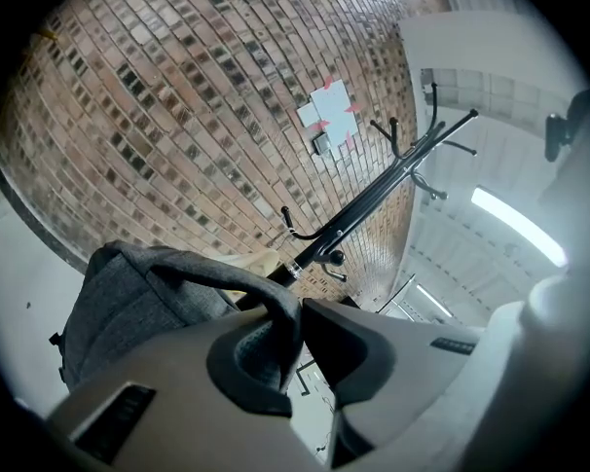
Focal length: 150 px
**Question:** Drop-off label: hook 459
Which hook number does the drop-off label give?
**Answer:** Hook 459

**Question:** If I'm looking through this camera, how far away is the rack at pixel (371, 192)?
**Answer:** About 315 mm.

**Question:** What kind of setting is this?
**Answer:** It is an indoor room with a brick wall and long ceiling lights.

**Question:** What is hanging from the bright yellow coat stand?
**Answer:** The coat stand is black, not yellow.

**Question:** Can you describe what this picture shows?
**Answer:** A robot gripper holds the strap of a dark grey bag near a black coat stand, with a brick wall and bright ceiling lights behind.

